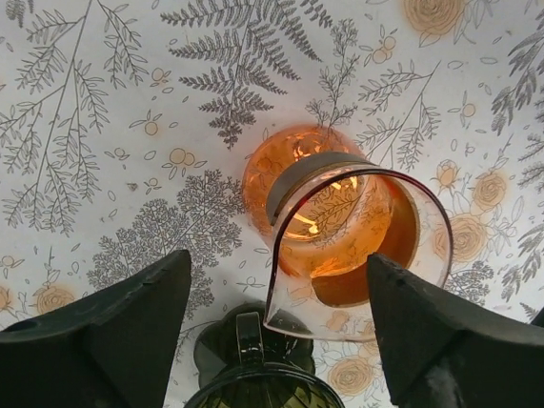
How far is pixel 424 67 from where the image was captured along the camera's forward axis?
0.822ft

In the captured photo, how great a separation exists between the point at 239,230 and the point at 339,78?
12.5 cm

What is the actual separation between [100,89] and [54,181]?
69 mm

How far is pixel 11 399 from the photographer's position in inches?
2.21

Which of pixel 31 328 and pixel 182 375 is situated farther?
pixel 182 375

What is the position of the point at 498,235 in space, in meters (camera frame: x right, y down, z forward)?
(0.181, 0.025, 0.289)

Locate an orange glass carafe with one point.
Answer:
(347, 227)

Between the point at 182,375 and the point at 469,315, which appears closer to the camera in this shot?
the point at 469,315

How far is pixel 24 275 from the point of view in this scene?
0.860 feet

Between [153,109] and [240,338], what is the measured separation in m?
0.15

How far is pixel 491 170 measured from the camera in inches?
10.79

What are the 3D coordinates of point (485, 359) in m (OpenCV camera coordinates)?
(0.036, 0.027, 0.061)

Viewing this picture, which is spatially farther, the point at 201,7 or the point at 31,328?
the point at 201,7

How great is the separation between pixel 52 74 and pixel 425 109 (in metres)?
0.24

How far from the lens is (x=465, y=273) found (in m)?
0.29

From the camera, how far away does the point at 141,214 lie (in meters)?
0.26

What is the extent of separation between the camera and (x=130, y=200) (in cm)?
25.6

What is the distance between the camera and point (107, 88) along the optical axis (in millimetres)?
236
